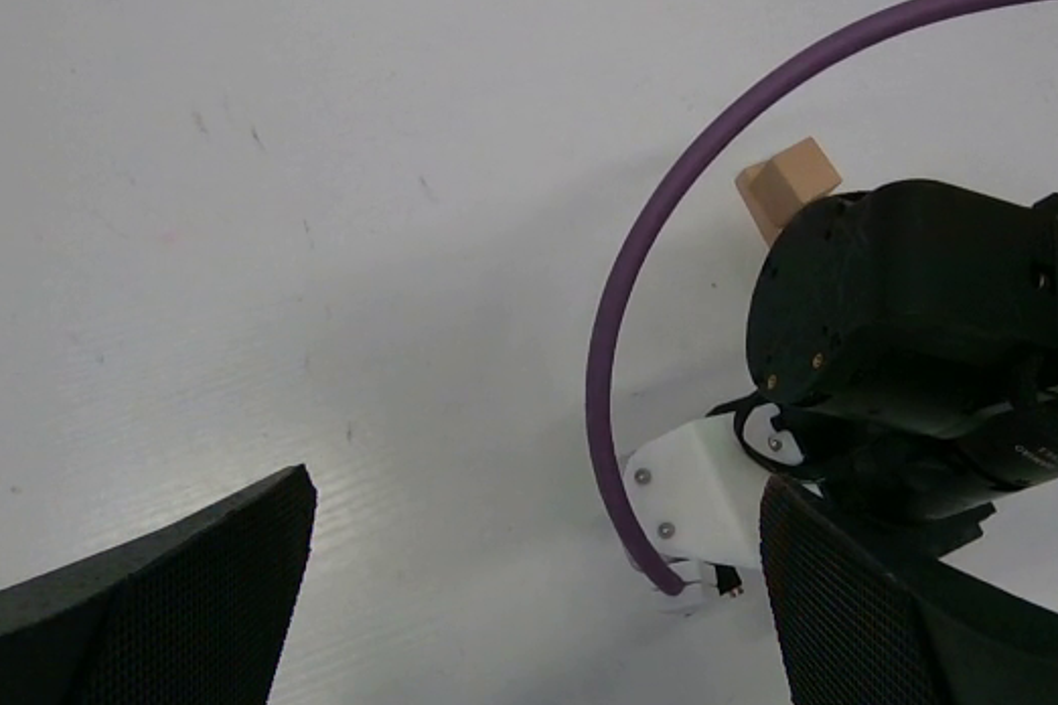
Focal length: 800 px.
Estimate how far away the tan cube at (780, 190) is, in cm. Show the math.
Physical span ≈ 4.9 cm
Endpoints: (750, 212), (826, 158)
Span in pixels = √((826 - 750)² + (212 - 158)²) = 93 px
Distance from the camera = focal length · physical span / span in pixels = 800 · 4.9 / 93 = 42.2 cm
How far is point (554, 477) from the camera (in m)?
0.39
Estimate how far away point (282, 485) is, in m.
0.14
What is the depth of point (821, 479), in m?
0.27
